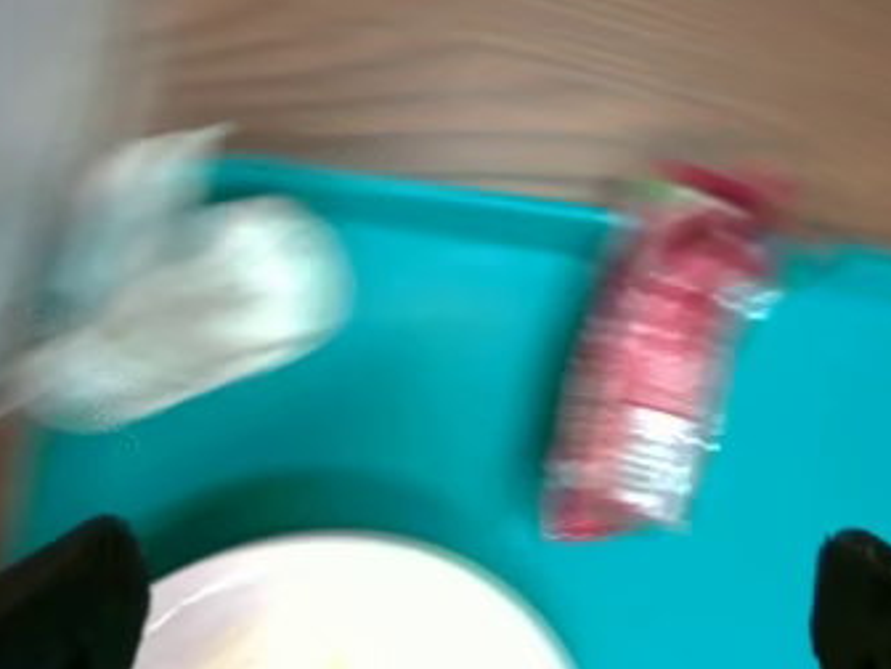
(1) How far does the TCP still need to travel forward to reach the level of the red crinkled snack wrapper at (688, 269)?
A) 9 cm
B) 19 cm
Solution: B
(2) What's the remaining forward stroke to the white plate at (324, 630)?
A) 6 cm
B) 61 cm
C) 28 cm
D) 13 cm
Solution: D
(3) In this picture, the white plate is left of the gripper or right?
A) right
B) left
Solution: B
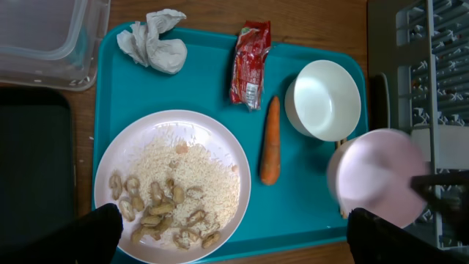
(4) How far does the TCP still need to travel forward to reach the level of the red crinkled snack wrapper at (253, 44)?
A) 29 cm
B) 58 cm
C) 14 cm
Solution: A
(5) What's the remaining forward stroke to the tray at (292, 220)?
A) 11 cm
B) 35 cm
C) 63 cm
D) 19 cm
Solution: D
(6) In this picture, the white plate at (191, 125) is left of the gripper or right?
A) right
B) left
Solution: B
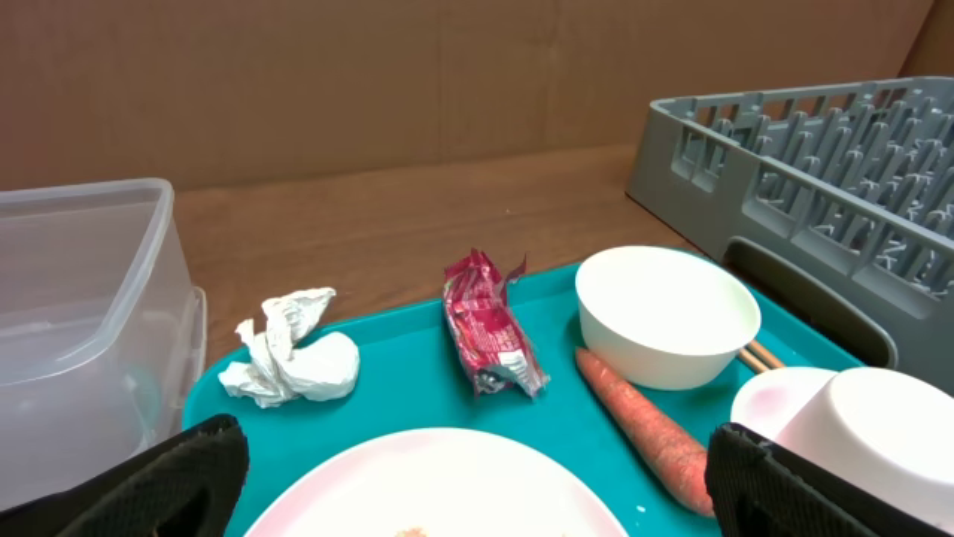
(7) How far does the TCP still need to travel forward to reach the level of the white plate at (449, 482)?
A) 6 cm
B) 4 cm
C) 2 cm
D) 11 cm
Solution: D
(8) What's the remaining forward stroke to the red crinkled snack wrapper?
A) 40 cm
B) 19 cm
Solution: B
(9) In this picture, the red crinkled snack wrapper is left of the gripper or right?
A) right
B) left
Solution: A
